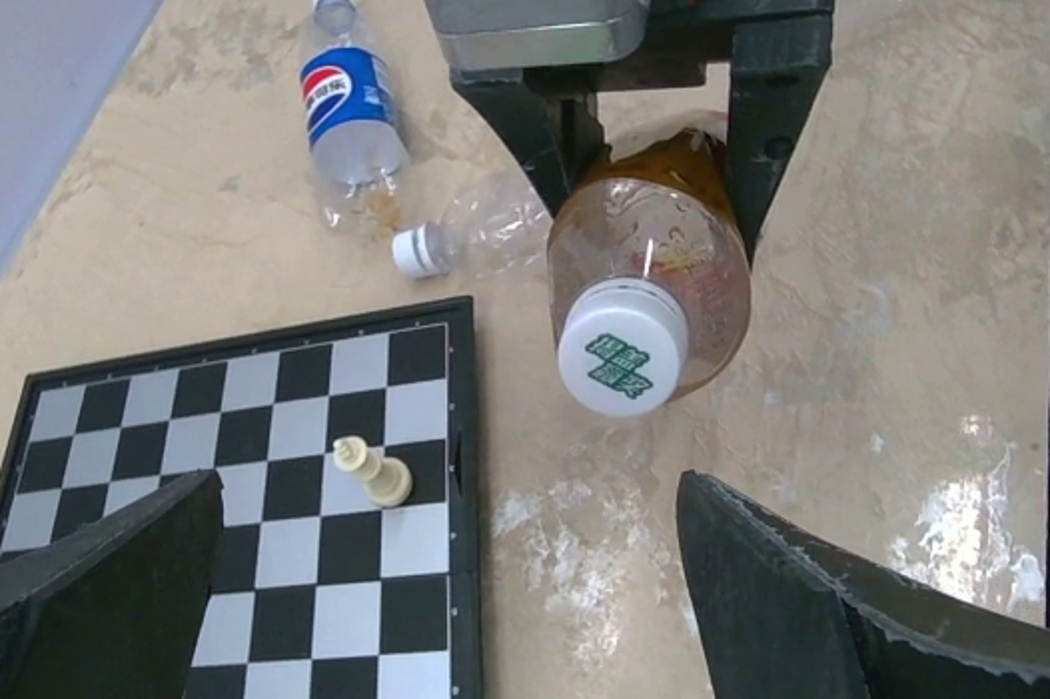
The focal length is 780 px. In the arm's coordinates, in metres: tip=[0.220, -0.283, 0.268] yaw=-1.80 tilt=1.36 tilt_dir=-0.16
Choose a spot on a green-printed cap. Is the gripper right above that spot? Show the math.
Green-printed cap: pixel (617, 362)
Where the gripper would land: (635, 671)
Offset right in the image ≈ 0.031 m, after correcting for the viewing angle (in raw pixels, the point is left of the landing spot)
Offset up in the image ≈ 0.039 m
Image right, in the arm's axes = (cos(yaw), sin(yaw)) = (cos(-1.80), sin(-1.80)) = (-0.227, -0.974)
Image up, in the arm's axes = (-sin(yaw), cos(yaw)) = (0.974, -0.227)
Move = offset right × image right + offset up × image up = 0.031 × (-0.227, -0.974) + 0.039 × (0.974, -0.227) = (0.031, -0.039) m
New position = tip + move = (0.220, -0.283) + (0.031, -0.039) = (0.251, -0.322) m
Distance to move = √(0.031² + (-0.039)²) = 0.050 m
Lined up (within 0.02 m)? 0.050 ≥ 0.02, so no
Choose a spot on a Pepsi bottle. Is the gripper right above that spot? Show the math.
Pepsi bottle: pixel (348, 102)
Where the gripper would land: (635, 671)
Offset right in the image ≈ -0.140 m
Offset up in the image ≈ 0.342 m
Image right, in the arm's axes = (cos(yaw), sin(yaw)) = (cos(-1.80), sin(-1.80)) = (-0.227, -0.974)
Image up, in the arm's axes = (-sin(yaw), cos(yaw)) = (0.974, -0.227)
Move = offset right × image right + offset up × image up = -0.140 × (-0.227, -0.974) + 0.342 × (0.974, -0.227) = (0.365, 0.059) m
New position = tip + move = (0.220, -0.283) + (0.365, 0.059) = (0.585, -0.224) m
Distance to move = √(0.365² + 0.059²) = 0.370 m
Lined up (within 0.02 m)? 0.370 ≥ 0.02, so no
